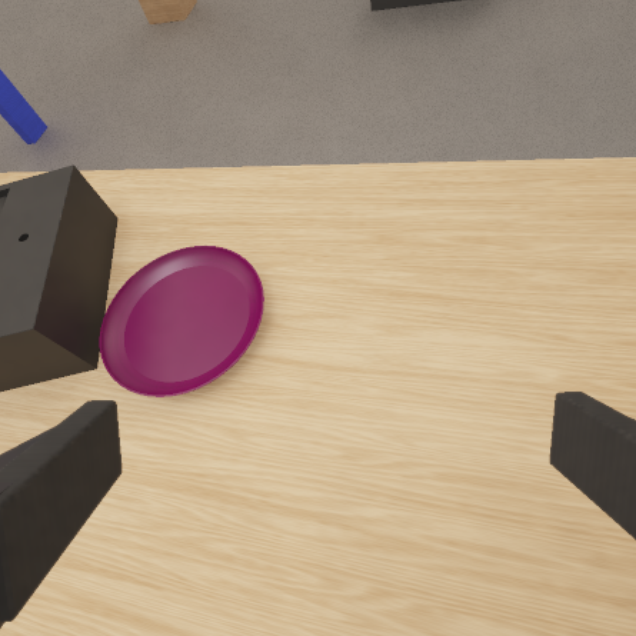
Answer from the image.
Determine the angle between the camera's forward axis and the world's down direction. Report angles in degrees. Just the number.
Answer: 31
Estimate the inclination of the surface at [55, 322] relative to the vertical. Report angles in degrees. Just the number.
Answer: 0
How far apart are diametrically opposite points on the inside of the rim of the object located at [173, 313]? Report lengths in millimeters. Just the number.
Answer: 149
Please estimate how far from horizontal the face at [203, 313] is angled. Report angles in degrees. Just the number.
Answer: 0
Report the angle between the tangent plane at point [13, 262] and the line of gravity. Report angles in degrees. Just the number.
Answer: 90
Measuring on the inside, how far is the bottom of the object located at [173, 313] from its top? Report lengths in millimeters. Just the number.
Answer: 11
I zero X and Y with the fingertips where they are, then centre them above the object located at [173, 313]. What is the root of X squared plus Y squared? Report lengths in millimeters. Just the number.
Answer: 222
